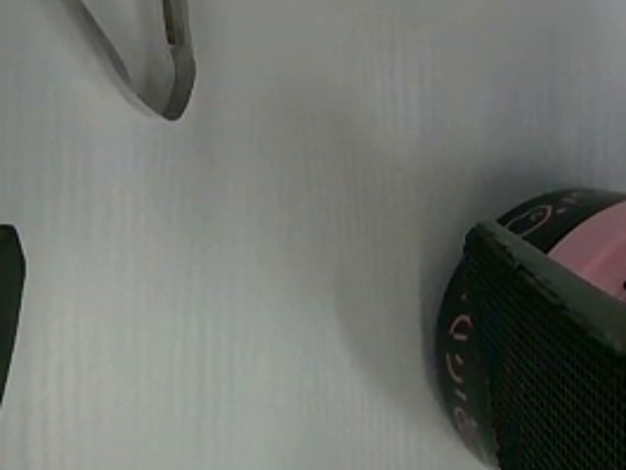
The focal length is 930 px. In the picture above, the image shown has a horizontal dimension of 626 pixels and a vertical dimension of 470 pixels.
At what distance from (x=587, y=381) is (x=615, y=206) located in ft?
0.713

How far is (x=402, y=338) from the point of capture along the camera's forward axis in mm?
354

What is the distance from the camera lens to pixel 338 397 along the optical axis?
349 millimetres

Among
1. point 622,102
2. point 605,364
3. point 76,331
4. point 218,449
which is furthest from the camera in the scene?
point 622,102

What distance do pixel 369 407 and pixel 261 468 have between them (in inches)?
1.81

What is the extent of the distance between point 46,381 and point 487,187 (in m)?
0.176

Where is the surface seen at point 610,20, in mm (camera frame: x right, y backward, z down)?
(116, -364, -84)

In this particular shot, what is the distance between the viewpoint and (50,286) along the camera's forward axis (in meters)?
0.307

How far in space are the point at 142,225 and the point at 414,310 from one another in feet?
0.354

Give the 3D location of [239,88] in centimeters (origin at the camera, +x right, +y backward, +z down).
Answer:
(-2.6, -31.8, -5.1)

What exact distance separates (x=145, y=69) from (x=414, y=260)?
0.123 meters

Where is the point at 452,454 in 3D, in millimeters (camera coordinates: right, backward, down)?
(52, -369, 83)

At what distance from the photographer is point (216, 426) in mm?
335

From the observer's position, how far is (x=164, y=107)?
0.310 m

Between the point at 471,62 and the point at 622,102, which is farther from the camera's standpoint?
the point at 622,102

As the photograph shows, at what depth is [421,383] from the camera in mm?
360

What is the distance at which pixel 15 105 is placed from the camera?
0.293 metres

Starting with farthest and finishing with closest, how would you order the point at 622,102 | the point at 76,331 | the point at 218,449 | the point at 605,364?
the point at 622,102 → the point at 218,449 → the point at 76,331 → the point at 605,364

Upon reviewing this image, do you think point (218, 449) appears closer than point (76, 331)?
No

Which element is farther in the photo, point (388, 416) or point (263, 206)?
point (388, 416)

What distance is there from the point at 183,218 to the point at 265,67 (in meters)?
0.060

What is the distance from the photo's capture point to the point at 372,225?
0.343 meters

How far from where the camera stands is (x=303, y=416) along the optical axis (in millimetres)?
345
